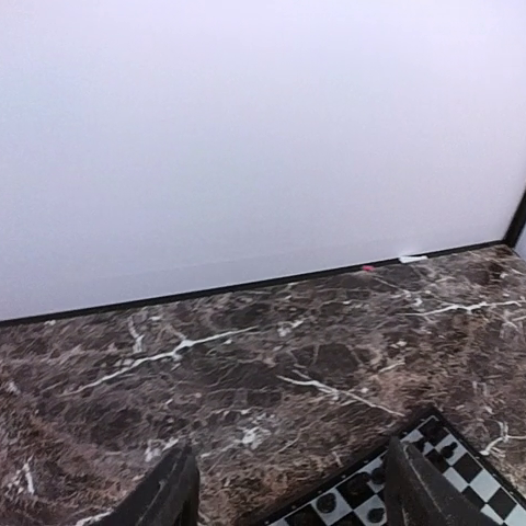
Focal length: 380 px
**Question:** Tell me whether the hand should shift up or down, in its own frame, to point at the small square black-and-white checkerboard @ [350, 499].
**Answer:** down

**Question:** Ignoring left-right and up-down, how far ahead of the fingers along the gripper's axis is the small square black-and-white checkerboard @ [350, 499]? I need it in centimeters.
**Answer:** 14.2 cm

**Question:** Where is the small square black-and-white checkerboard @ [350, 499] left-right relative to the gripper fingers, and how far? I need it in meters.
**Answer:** right: 0.065 m

